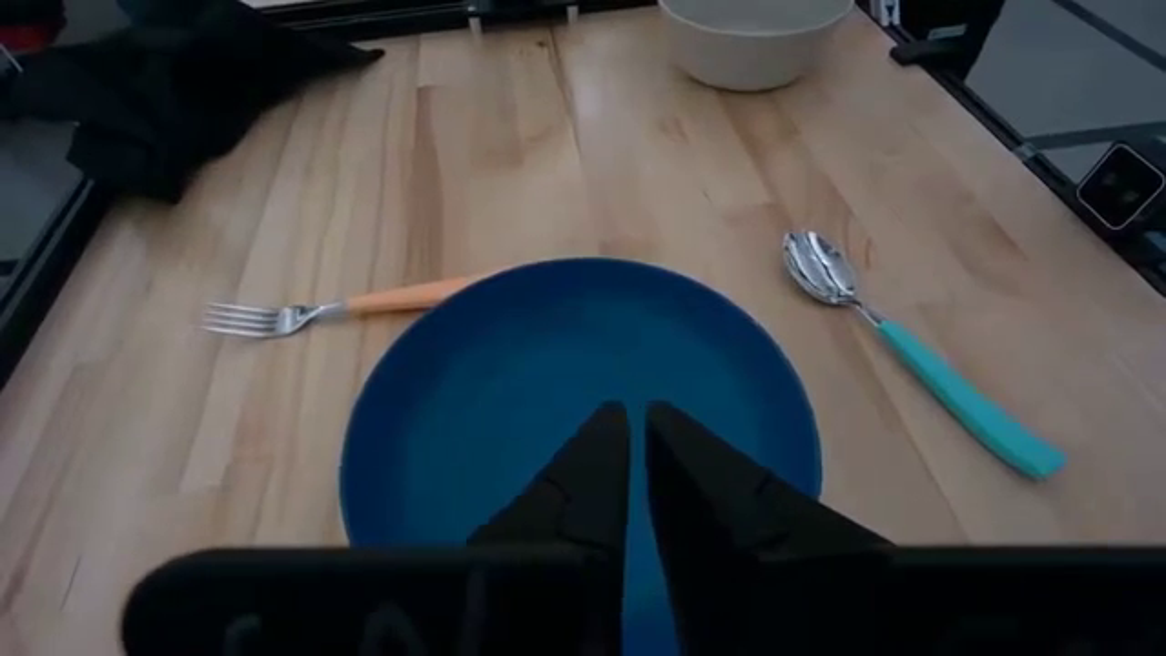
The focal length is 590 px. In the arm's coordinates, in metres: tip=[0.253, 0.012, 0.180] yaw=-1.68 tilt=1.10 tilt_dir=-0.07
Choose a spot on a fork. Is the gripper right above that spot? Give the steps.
Fork: at (228, 319)
Where the gripper would land: below the picture
Error right in the picture ≈ -0.249 m
Error up in the picture ≈ 0.198 m
Picture right, in the arm's axes = (cos(yaw), sin(yaw)) = (cos(-1.68), sin(-1.68)) = (-0.109, -0.994)
Picture up, in the arm's axes = (-sin(yaw), cos(yaw)) = (0.994, -0.109)
Move = error right × picture right + error up × picture up = -0.249 × (-0.109, -0.994) + 0.198 × (0.994, -0.109) = (0.224, 0.226) m
New position = tip + move = (0.253, 0.012) + (0.224, 0.226) = (0.477, 0.238) m
Length of the move = √(0.224² + 0.226²) = 0.318 m
Lined up (within 0.02 m)? 0.318 ≥ 0.02, so no
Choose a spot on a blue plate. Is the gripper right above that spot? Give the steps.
Blue plate: at (572, 334)
Where the gripper would land: below the picture
Error right in the picture ≈ -0.030 m
Error up in the picture ≈ 0.161 m
Picture right, in the arm's axes = (cos(yaw), sin(yaw)) = (cos(-1.68), sin(-1.68)) = (-0.109, -0.994)
Picture up, in the arm's axes = (-sin(yaw), cos(yaw)) = (0.994, -0.109)
Move = error right × picture right + error up × picture up = -0.030 × (-0.109, -0.994) + 0.161 × (0.994, -0.109) = (0.163, 0.012) m
New position = tip + move = (0.253, 0.012) + (0.163, 0.012) = (0.416, 0.024) m
Length of the move = √(0.163² + 0.012²) = 0.163 m
Lined up (within 0.02 m)? 0.163 ≥ 0.02, so no
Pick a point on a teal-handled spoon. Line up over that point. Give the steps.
Teal-handled spoon: at (820, 270)
Where the gripper would land: below the picture
Error right in the picture ≈ 0.120 m
Error up in the picture ≈ 0.215 m
Picture right, in the arm's axes = (cos(yaw), sin(yaw)) = (cos(-1.68), sin(-1.68)) = (-0.109, -0.994)
Picture up, in the arm's axes = (-sin(yaw), cos(yaw)) = (0.994, -0.109)
Move = error right × picture right + error up × picture up = 0.120 × (-0.109, -0.994) + 0.215 × (0.994, -0.109) = (0.201, -0.143) m
New position = tip + move = (0.253, 0.012) + (0.201, -0.143) = (0.454, -0.131) m
Length of the move = √(0.201² + (-0.143)²) = 0.247 m
Lined up to begin with (within 0.02 m)? 0.247 ≥ 0.02, so no
